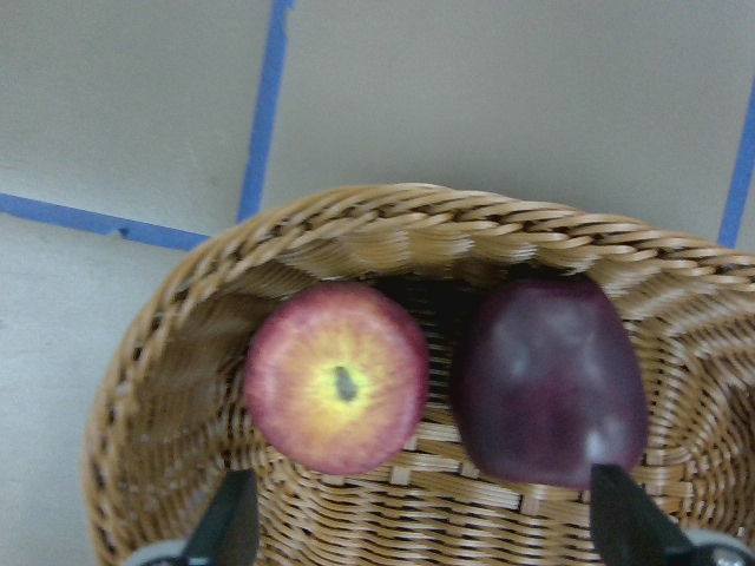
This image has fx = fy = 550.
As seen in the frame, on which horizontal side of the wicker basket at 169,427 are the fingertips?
right
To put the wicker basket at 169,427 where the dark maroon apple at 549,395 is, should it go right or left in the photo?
right
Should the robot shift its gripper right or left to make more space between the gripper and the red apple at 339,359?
right
